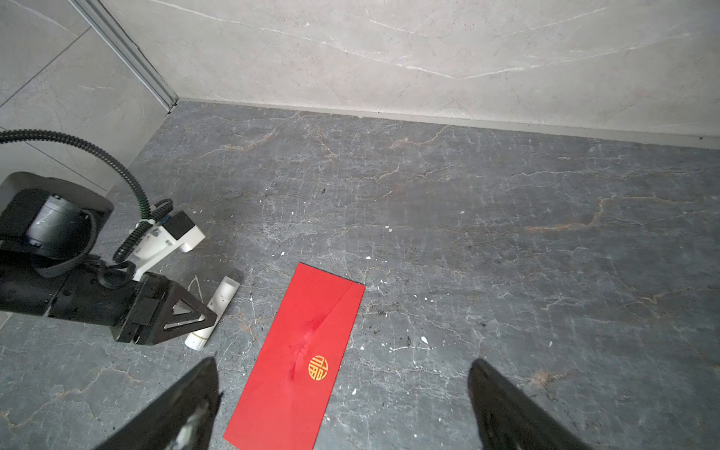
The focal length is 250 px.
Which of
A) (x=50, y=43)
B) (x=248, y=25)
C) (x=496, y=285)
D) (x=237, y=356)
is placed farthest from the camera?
(x=50, y=43)

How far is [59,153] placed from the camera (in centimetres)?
55.1

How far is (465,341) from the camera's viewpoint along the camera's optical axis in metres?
0.298

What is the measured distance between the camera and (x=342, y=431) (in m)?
0.286

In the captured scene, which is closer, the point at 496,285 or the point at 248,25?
the point at 496,285

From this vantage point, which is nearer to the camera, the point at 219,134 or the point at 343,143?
the point at 343,143

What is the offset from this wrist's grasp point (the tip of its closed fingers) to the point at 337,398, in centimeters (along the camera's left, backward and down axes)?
(0.7, -20.6, 14.3)

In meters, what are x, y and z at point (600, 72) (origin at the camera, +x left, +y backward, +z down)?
(-0.347, -0.340, -0.194)

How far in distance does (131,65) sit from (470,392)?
90.0 cm

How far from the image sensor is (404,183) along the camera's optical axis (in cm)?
41.2

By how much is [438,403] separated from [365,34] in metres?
0.494

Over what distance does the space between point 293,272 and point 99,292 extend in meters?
0.215

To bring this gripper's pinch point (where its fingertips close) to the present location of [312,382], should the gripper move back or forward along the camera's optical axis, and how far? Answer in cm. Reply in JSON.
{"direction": "forward", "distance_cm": 21.8}

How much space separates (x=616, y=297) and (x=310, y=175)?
0.442 metres

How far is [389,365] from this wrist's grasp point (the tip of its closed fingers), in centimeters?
24.3

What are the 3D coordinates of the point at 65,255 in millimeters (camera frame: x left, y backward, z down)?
(253, -228, 26)

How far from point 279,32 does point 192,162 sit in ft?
1.012

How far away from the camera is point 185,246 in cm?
32.5

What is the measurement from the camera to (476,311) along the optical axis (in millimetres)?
309

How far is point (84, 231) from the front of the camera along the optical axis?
233 mm

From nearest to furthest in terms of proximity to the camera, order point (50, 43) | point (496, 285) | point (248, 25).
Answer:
point (496, 285) < point (248, 25) < point (50, 43)

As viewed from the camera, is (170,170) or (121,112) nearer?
(170,170)

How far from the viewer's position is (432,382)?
0.943 ft

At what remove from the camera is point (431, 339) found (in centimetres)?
30.6

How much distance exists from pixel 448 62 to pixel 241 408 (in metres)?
0.547

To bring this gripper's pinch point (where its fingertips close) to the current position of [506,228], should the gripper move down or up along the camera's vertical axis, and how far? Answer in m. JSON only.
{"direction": "up", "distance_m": 0.046}

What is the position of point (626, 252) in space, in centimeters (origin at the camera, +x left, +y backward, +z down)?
(-34.0, -30.3, 3.1)
